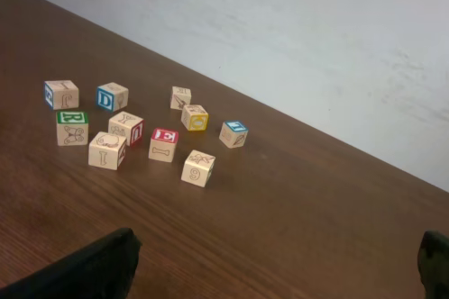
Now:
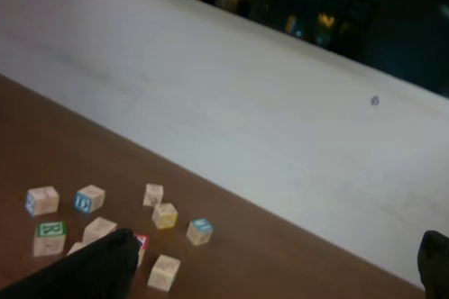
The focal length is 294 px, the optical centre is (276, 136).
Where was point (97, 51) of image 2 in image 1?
out of view
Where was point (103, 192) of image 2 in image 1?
[126, 90]
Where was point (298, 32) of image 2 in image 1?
out of view
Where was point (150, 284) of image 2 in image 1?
[183, 178]
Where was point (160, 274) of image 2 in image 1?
[193, 167]
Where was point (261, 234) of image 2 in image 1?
[299, 143]
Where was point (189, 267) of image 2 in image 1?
[225, 167]
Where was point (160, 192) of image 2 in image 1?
[188, 94]
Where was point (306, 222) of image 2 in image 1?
[346, 135]
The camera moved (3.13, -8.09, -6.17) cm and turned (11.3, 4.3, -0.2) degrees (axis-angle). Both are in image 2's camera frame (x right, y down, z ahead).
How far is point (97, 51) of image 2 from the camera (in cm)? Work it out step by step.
Same point in image 1: out of view, so can't triangulate
Depth ≈ 75.3 cm
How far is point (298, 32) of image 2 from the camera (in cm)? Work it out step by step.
Same point in image 1: out of view, so can't triangulate
Depth ≈ 61.6 cm
